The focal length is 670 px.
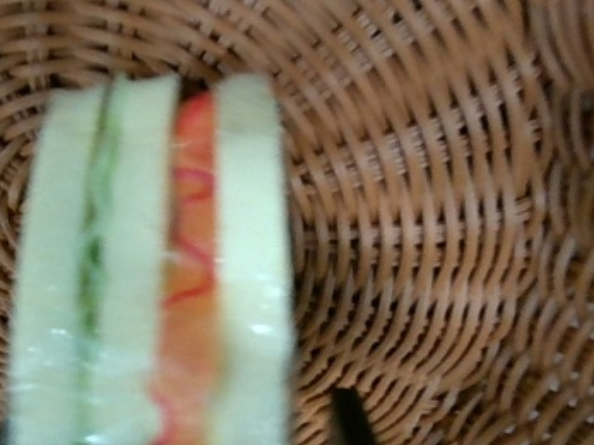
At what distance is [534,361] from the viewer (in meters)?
0.166

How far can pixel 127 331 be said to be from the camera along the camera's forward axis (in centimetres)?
12.7

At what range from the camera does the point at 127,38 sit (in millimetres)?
143

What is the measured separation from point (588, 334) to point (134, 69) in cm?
11.7

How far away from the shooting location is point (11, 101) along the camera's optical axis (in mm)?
150

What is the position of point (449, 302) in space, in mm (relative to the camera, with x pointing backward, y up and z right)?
(-171, -20, 38)

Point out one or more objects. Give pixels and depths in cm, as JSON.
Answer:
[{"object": "sandwich", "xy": [153, 348], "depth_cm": 12.7}]

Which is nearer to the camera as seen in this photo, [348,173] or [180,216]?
[180,216]

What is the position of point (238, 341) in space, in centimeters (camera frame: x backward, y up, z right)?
(-12.9, -2.3, -1.2)

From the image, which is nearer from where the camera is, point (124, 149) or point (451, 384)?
point (124, 149)

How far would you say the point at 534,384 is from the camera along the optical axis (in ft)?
0.547

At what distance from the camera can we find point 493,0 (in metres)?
0.134

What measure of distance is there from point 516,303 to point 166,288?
0.291 feet

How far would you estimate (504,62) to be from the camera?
14.0 cm

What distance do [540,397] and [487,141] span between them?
2.55 inches

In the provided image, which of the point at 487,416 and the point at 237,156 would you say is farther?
the point at 487,416

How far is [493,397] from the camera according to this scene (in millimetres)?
176

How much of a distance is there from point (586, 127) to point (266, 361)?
81 mm
